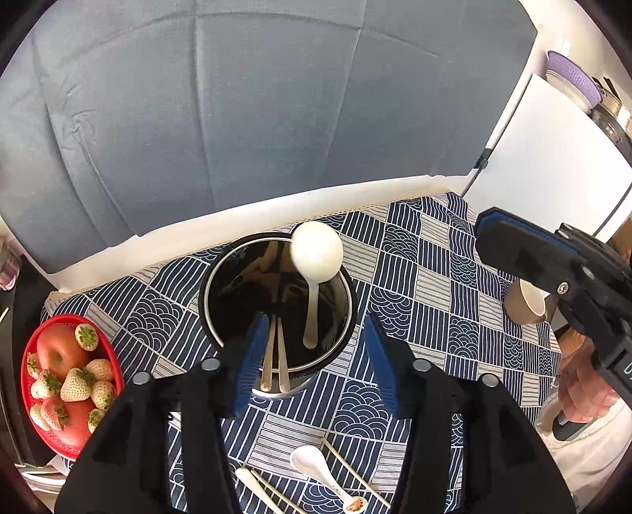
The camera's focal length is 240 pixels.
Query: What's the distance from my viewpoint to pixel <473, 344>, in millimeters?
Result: 330
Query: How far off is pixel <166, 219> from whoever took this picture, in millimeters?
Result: 334
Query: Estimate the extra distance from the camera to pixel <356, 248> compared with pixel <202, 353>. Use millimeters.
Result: 143
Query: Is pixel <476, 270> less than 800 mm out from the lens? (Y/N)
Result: Y.
